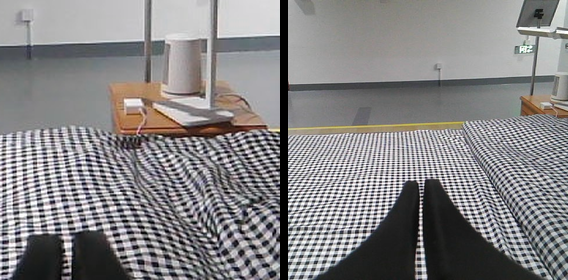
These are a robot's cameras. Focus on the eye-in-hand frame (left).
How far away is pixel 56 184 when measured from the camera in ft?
3.733

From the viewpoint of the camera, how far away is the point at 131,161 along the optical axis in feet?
4.312

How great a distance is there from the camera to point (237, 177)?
130.4 cm

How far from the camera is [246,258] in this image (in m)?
0.965

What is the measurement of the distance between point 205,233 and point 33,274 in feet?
3.246

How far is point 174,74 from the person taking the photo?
6.340 ft

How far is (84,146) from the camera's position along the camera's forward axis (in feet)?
4.292

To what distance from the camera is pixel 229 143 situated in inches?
58.61

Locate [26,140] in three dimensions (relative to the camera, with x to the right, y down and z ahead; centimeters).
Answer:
(-24.5, 0.1, 136.7)

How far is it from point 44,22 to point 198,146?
329.0 cm

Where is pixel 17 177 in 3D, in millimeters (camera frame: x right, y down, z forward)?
(-229, 71, 1183)

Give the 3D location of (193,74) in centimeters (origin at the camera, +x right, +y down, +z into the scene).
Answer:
(16.3, -19.6, 193.8)

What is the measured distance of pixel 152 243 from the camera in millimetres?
950

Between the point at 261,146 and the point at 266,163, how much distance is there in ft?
0.300

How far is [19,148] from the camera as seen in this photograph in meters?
1.307
